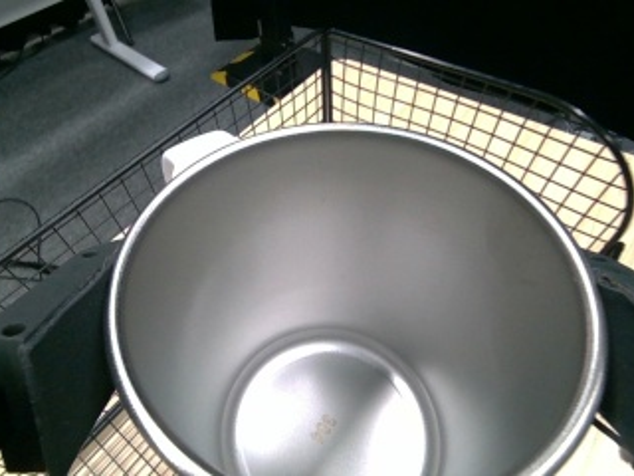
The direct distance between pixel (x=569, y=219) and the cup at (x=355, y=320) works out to 13.2 inches.
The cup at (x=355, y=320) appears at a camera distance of 4.8 inches.
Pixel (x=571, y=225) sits 14.9 inches from the camera.
